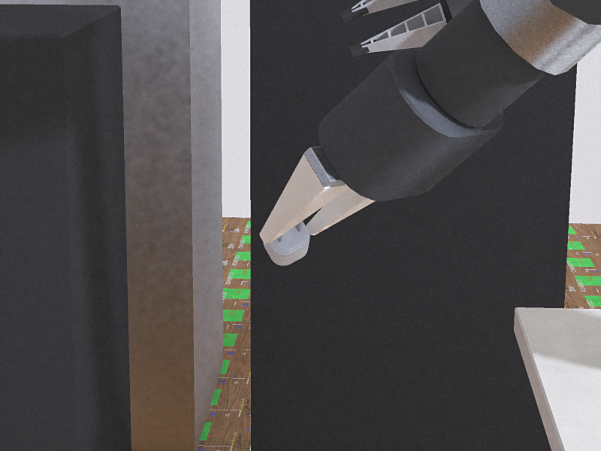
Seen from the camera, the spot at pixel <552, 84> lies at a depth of 2.38 metres.
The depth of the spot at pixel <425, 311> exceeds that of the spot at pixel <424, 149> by 1.78 metres.
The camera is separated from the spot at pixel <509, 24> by 0.67 metres.
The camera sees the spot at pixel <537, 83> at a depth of 2.38 metres.
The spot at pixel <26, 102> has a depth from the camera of 1.86 metres.
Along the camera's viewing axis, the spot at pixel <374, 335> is 2.50 metres out.
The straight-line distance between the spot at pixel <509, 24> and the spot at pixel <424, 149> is 0.08 metres.
